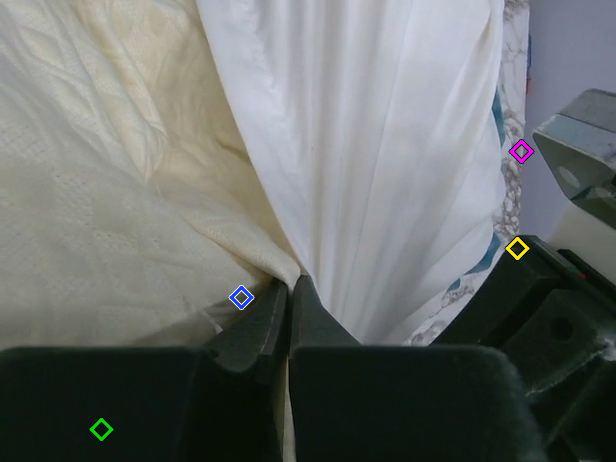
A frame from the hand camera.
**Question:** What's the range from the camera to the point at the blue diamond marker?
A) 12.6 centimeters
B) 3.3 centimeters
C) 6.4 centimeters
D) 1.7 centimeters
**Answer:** A

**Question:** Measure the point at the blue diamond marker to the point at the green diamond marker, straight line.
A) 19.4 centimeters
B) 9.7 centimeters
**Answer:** B

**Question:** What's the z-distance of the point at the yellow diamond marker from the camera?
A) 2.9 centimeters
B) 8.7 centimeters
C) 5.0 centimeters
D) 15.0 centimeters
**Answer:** D

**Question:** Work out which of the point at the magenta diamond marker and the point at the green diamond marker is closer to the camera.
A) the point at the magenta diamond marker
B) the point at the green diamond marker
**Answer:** B

